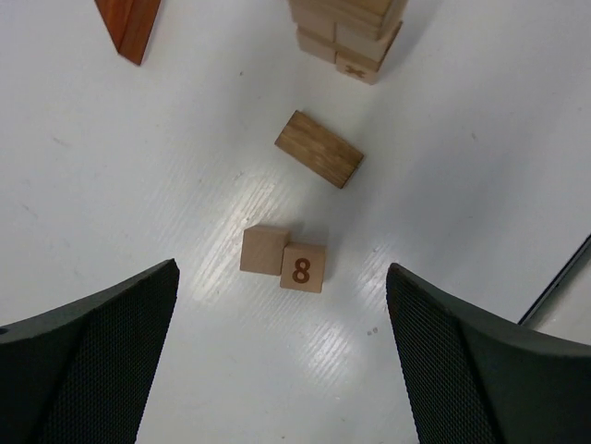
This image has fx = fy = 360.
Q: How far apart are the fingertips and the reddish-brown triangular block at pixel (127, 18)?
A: about 222 mm
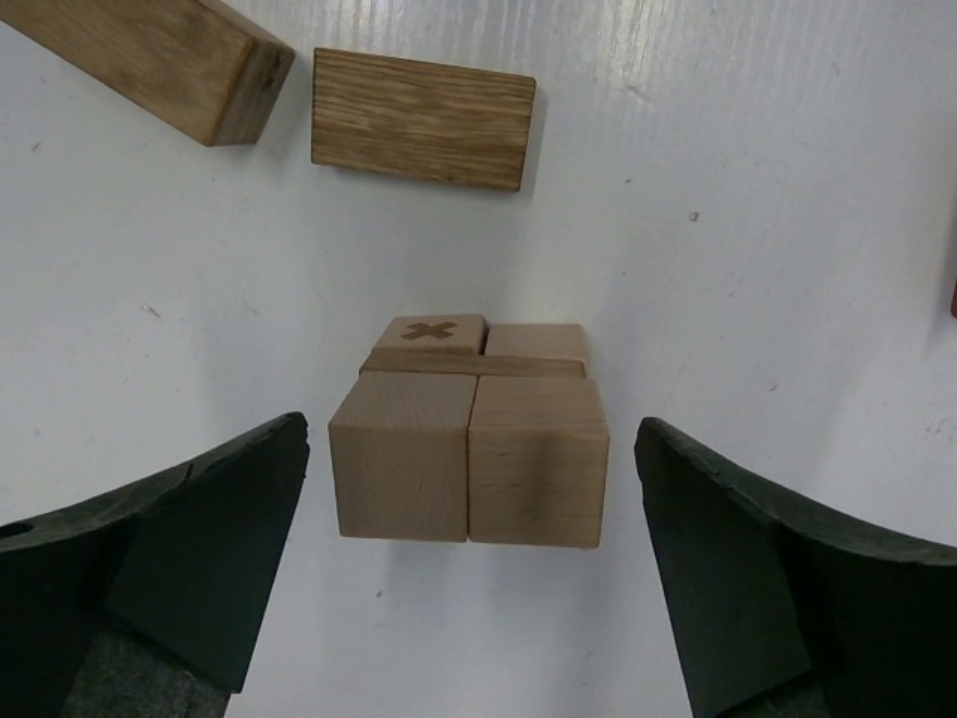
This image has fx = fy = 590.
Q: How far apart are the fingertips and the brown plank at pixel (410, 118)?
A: about 84 mm
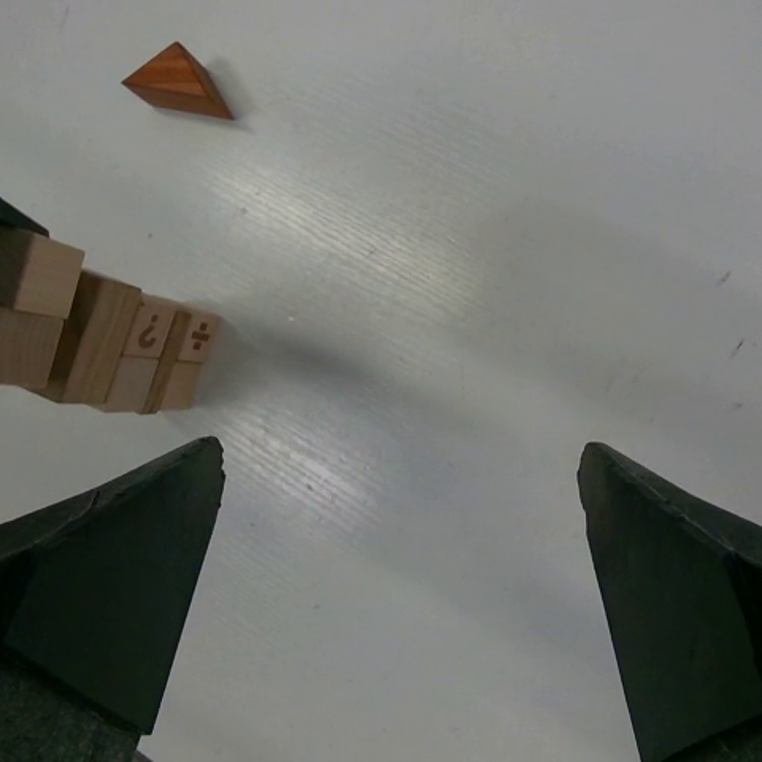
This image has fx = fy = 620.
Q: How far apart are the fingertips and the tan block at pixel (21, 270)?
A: about 178 mm
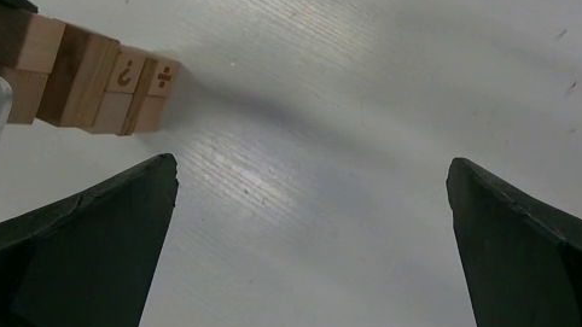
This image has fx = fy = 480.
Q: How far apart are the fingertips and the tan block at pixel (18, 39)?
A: about 181 mm
